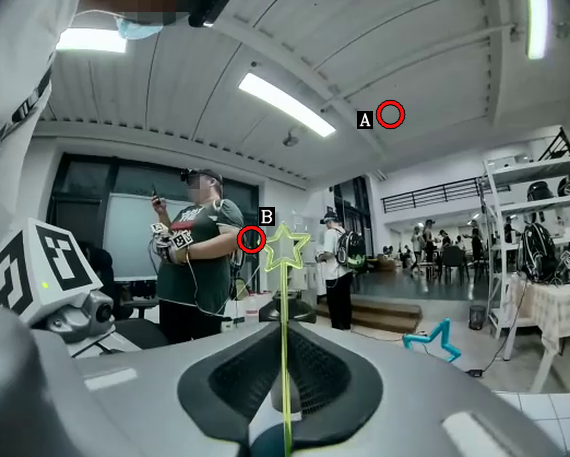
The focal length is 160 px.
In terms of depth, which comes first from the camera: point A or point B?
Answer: Point A
